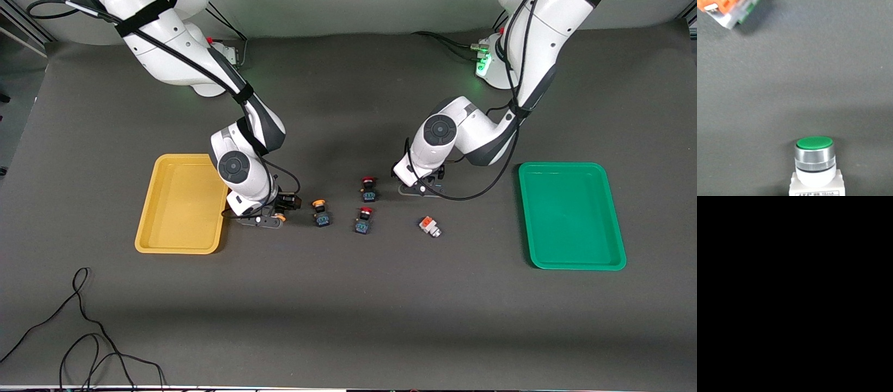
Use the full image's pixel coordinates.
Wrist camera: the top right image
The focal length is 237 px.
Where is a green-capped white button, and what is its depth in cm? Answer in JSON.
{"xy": [815, 185], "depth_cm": 15.5}
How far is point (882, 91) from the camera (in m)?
0.166
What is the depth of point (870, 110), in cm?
17.0
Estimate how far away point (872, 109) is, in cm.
16.9
